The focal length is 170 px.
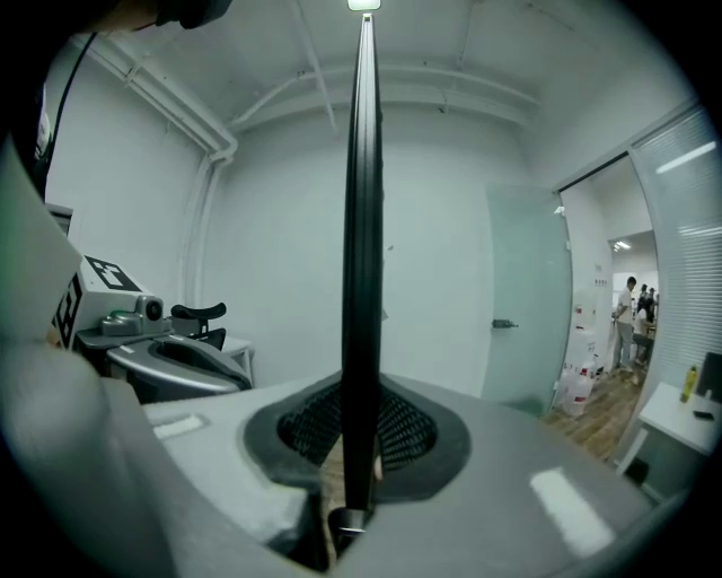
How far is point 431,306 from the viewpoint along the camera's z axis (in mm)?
1409

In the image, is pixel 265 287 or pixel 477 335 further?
pixel 265 287

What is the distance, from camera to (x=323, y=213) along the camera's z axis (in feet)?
4.945

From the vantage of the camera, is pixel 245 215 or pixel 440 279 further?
pixel 245 215

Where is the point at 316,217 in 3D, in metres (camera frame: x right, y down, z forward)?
(-0.423, -0.675, 1.514)

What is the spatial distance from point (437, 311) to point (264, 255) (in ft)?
5.635

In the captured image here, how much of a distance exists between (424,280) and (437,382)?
952 mm

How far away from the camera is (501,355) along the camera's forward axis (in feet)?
4.217

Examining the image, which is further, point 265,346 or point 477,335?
point 265,346

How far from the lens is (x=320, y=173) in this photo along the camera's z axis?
151.3cm

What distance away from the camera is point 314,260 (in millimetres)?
1513

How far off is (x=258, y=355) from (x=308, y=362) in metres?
0.572

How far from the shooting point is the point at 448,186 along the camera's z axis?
139.0cm

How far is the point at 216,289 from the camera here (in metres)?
1.623

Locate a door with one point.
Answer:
(525, 295)

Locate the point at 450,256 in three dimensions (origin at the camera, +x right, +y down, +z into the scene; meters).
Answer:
(0.788, -0.282, 1.393)

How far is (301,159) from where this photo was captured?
1.536 metres

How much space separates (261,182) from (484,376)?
309.8 centimetres
